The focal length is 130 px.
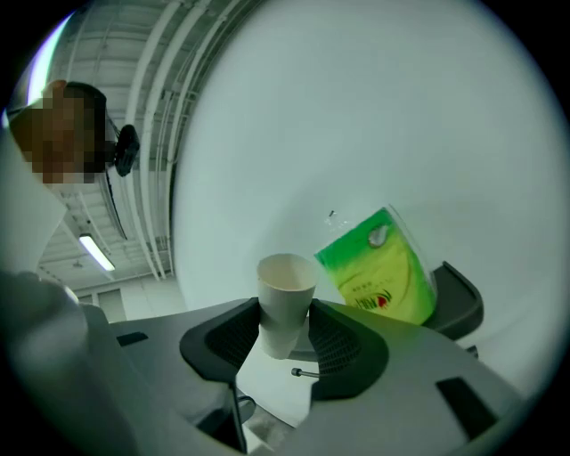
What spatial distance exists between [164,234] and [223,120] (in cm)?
229.9

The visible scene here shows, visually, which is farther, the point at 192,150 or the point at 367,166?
the point at 192,150

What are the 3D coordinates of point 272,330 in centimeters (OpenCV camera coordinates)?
(-1.0, 8.7, 9.9)

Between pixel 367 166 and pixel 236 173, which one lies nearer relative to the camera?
pixel 367 166

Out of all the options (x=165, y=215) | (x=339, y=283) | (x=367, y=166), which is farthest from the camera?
(x=165, y=215)

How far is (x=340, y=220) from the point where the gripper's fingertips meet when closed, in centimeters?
13.4

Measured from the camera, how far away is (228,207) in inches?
14.97

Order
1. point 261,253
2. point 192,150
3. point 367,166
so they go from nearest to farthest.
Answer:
1. point 367,166
2. point 261,253
3. point 192,150

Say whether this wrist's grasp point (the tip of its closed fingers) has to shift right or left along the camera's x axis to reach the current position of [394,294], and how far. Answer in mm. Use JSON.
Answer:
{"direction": "right", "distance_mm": 91}

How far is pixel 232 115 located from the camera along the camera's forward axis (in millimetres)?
325

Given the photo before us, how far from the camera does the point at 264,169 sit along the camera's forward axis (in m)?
0.265

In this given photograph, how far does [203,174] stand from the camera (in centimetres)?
50.5

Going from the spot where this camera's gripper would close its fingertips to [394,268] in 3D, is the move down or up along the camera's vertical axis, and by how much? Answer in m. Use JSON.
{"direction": "up", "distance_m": 0.023}

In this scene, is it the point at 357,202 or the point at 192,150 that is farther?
the point at 192,150

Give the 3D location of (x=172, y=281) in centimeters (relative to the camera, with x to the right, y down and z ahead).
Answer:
(-293.3, 137.4, 279.7)

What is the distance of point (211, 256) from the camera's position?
54.8 centimetres

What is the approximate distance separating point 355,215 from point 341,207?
0.077ft

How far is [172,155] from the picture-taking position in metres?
0.928

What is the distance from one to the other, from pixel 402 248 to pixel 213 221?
0.529 meters

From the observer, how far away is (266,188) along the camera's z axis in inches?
10.51

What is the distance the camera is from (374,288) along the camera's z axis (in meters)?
0.089

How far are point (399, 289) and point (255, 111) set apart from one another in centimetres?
40.8

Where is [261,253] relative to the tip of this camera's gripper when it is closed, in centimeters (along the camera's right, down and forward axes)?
(-4.6, 0.2, 20.0)

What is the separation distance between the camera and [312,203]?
209 mm

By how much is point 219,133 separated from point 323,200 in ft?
1.474

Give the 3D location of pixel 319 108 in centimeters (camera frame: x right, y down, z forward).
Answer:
(5.6, -19.5, 17.0)

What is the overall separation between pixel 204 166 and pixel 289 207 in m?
0.488
